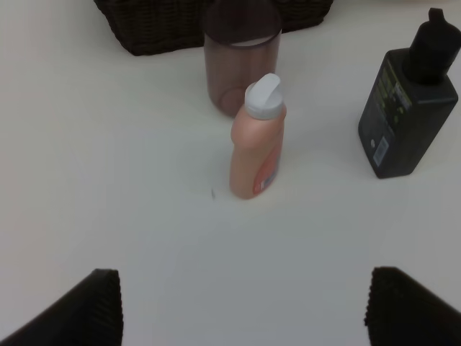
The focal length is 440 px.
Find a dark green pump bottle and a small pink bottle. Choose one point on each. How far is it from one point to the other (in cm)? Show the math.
Dark green pump bottle: pixel (413, 96), depth: about 32.3 cm
Small pink bottle: pixel (256, 135), depth: about 31.9 cm
Difference across the image: about 11.8 cm
Depth difference = 32.3 - 31.9 = 0.4 cm
Distance = sqrt(difference across the image^2 + depth difference^2) = sqrt(11.8^2 + 0.4^2) = 11.8 cm
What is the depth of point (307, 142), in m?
0.440
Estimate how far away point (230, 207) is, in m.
0.395
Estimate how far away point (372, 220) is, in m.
0.395
